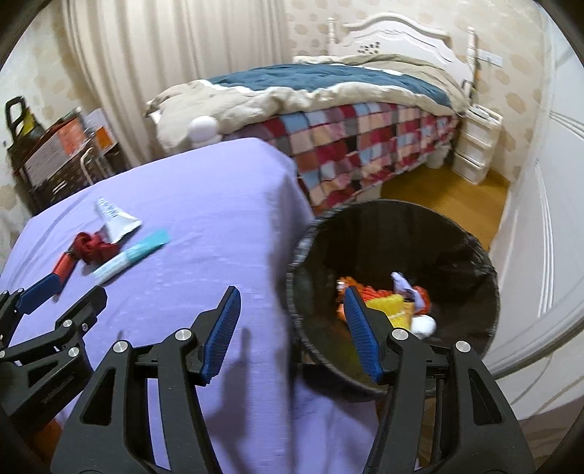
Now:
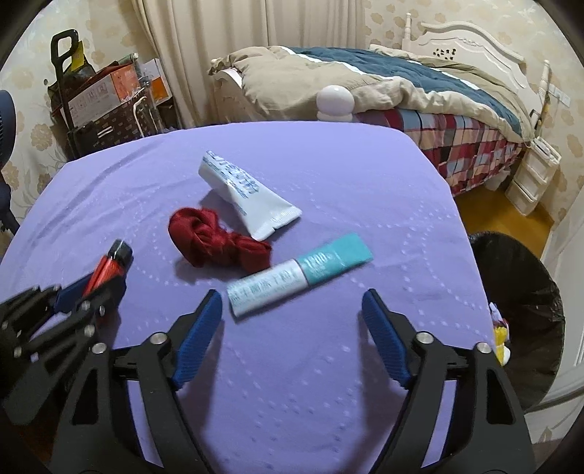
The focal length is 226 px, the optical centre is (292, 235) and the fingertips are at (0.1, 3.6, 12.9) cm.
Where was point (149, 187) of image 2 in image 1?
[77, 227]
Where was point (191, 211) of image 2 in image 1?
[83, 233]
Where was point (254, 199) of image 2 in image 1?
[115, 220]
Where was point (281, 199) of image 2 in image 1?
[131, 217]
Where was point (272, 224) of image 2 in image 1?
[123, 233]
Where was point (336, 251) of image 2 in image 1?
[148, 241]
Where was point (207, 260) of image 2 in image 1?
[91, 261]
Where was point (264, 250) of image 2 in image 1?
[115, 248]
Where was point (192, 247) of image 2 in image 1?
[82, 254]
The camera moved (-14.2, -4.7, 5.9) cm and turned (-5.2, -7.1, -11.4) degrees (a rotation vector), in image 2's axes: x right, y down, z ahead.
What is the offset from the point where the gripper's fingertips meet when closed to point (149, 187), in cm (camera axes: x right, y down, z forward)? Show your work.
Match in image 1: (77, 227)
Lens distortion: too large to triangulate
Estimated depth ~ 21.7 cm
Right of the camera ~ -16.5 cm
Down from the camera ~ -5.5 cm
From the fingertips = (right, down, depth) - fingertips = (-16.5, -5.5, 21.7) - (0.1, 3.6, 12.9) = (-16.6, -9.1, 8.8) cm
Would the fingertips close on that exact spot? no
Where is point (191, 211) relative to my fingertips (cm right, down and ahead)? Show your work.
Match in image 1: (83, 233)
Lens distortion: too large to triangulate
Estimated depth ~ 14.0 cm
Right of the camera ~ -6.8 cm
Down from the camera ~ -1.6 cm
From the fingertips = (right, down, depth) - fingertips = (-6.8, -1.6, 14.0) - (0.1, 3.6, 12.9) = (-6.9, -5.2, 1.1) cm
Would the fingertips close on that exact spot? no
